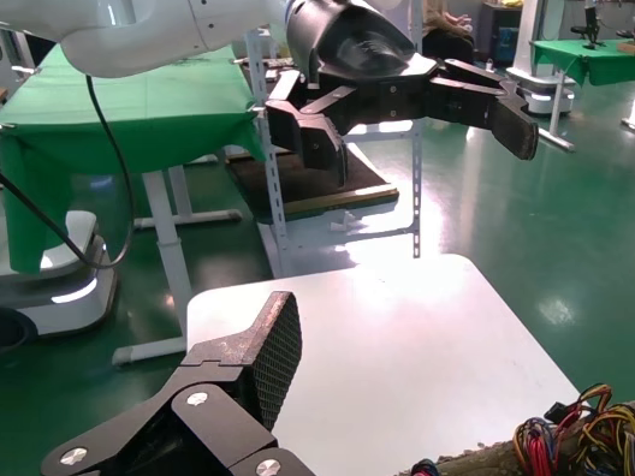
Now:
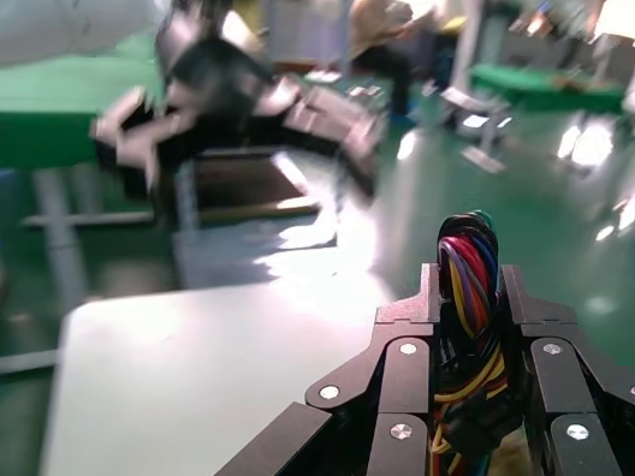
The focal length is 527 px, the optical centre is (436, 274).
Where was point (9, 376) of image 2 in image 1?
[127, 365]
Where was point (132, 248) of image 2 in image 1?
[222, 243]
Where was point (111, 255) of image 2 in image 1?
[205, 251]
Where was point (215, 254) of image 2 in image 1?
[301, 244]
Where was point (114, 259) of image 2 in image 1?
[208, 254]
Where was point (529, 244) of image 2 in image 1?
[604, 220]
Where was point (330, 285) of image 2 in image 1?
[419, 267]
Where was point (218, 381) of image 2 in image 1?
[325, 361]
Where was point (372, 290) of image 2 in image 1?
[460, 270]
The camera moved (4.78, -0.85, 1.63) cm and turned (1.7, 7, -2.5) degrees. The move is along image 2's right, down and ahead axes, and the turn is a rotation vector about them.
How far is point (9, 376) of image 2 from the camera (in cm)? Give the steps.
Match in image 1: (127, 365)
Lens distortion: too large to triangulate
Depth ~ 150.6 cm
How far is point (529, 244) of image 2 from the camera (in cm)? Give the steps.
Match in image 1: (604, 220)
Lens distortion: small
With the camera's turn undone = (604, 220) rotated by (-1.7, -7, 2.5) degrees = (537, 243)
Shift in x = 537 - 529 = 8 px, too small to triangulate
Depth ~ 266.8 cm
